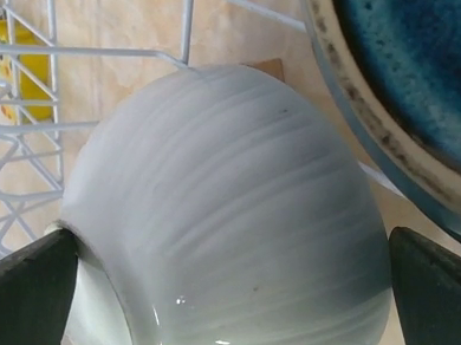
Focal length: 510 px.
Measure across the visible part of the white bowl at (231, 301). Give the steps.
True span ≈ 8.1 cm
Opposite edges: (88, 249), (384, 234)
Span in the image = √((384 − 88)² + (249 − 234)²) = 296 px
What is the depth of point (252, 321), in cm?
12.7
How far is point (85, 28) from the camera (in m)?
0.286
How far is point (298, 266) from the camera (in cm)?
12.9
